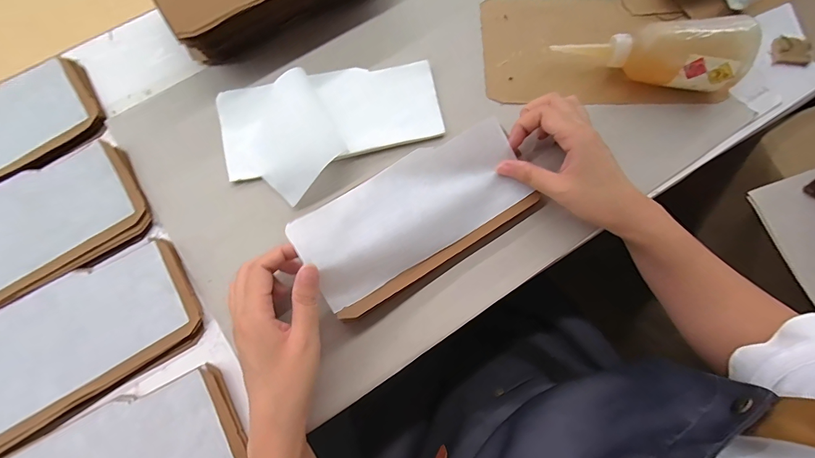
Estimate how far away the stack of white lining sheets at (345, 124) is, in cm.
36.8
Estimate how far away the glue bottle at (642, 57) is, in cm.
37.4
